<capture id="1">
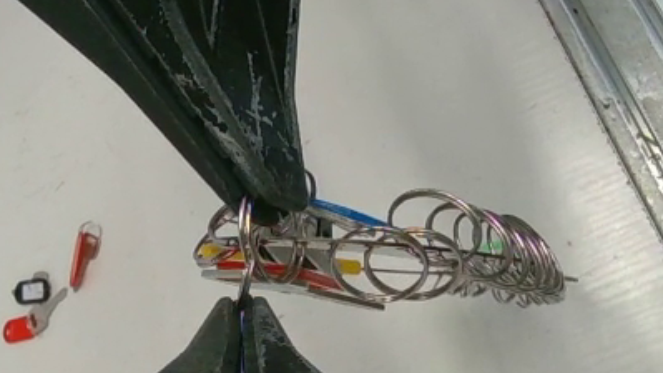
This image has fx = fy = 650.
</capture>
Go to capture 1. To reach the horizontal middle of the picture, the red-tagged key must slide right.
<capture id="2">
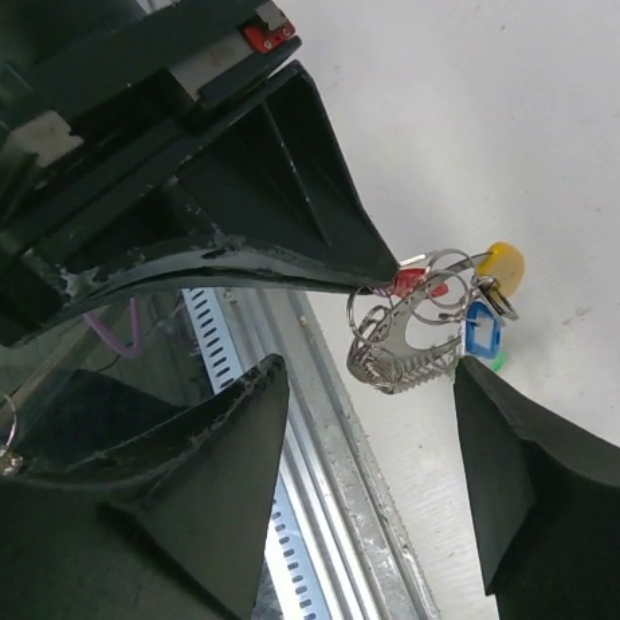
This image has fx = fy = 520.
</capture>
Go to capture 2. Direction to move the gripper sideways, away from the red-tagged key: left.
